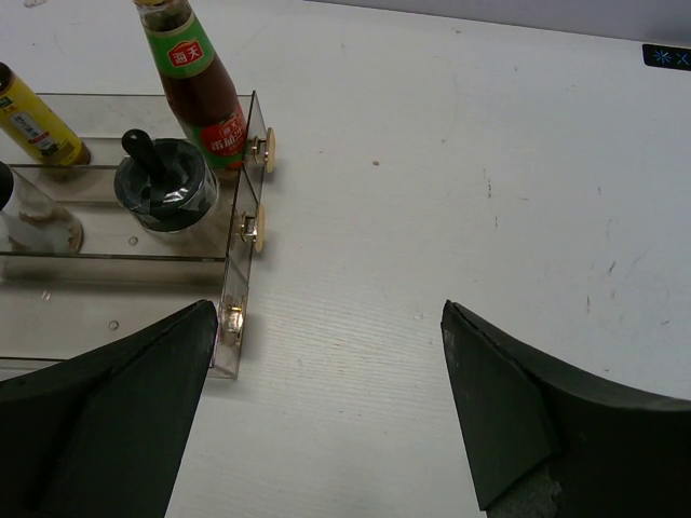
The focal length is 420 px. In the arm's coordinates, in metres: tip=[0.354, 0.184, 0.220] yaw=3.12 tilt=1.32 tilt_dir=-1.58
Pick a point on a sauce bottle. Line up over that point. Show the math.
Sauce bottle: at (198, 85)
Where the gripper would land: (344, 393)
Offset right in the picture ≈ -0.102 m
Offset up in the picture ≈ 0.192 m
Picture right, in the arm's axes = (cos(yaw), sin(yaw)) = (cos(3.12), sin(3.12)) = (-1.000, 0.022)
Picture up, in the arm's axes = (-sin(yaw), cos(yaw)) = (-0.022, -1.000)
Move = offset right · picture right + offset up · picture up = -0.102 · (-1.000, 0.022) + 0.192 · (-0.022, -1.000) = (0.098, -0.194) m
Target = tip + move = (0.354, 0.184) + (0.098, -0.194) = (0.452, -0.010) m
Distance to move = √(0.098² + (-0.194)²) = 0.217 m
Lined up already (within 0.02 m)? 0.217 ≥ 0.02, so no
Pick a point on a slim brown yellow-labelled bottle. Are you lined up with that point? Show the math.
Slim brown yellow-labelled bottle: at (32, 124)
Where the gripper would land: (344, 393)
Offset right in the picture ≈ -0.260 m
Offset up in the picture ≈ 0.203 m
Picture right, in the arm's axes = (cos(yaw), sin(yaw)) = (cos(3.12), sin(3.12)) = (-1.000, 0.022)
Picture up, in the arm's axes = (-sin(yaw), cos(yaw)) = (-0.022, -1.000)
Move = offset right · picture right + offset up · picture up = -0.260 · (-1.000, 0.022) + 0.203 · (-0.022, -1.000) = (0.256, -0.209) m
Target = tip + move = (0.354, 0.184) + (0.256, -0.209) = (0.610, -0.025) m
Distance to move = √(0.256² + (-0.209)²) = 0.330 m
Lined up (within 0.02 m)? 0.330 ≥ 0.02, so no
